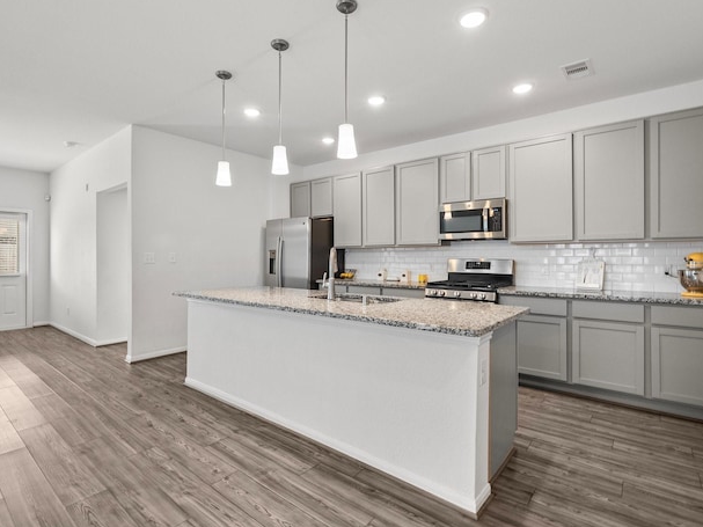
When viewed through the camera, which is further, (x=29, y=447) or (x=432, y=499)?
(x=29, y=447)

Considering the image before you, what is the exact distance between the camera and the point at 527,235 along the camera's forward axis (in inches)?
150

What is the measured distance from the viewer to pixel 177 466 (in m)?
2.21

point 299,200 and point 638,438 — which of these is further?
point 299,200

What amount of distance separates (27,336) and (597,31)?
24.9ft

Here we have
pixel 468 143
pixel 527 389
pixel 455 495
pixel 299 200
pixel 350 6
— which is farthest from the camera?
pixel 299 200

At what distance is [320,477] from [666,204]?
3318 mm

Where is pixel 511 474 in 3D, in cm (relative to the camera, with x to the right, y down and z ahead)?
(88, 116, 214)

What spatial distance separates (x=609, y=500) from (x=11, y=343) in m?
6.80

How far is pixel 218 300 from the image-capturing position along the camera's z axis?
2.92 m

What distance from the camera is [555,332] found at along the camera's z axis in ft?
11.1

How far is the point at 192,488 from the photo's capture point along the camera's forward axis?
6.59ft

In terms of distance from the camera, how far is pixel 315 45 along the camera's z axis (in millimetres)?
2639

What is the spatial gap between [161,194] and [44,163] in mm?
3019

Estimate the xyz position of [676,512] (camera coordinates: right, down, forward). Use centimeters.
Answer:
(152, 116, 183)

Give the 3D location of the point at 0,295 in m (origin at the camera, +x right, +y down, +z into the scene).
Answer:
(-5.55, 0.51, 6.13)

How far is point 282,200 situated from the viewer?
19.2 feet

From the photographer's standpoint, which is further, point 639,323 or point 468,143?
point 468,143

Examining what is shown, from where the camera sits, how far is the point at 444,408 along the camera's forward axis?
193 cm

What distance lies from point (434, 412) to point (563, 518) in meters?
0.71

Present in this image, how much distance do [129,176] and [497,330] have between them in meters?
4.16

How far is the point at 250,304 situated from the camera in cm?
259

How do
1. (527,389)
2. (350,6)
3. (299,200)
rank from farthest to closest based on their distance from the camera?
(299,200), (527,389), (350,6)
